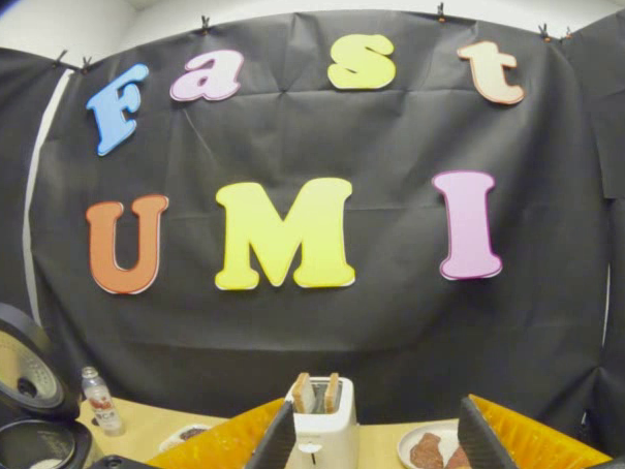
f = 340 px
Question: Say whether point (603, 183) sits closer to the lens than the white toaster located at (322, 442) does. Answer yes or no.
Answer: no

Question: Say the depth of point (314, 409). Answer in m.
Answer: That's 0.525 m.

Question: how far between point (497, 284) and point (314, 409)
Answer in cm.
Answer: About 57.6 cm, straight-line.

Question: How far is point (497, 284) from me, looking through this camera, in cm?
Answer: About 75.2 cm from the camera.

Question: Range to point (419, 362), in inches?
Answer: That's 29.4 in.

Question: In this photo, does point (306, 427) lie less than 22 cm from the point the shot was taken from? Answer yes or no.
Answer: no

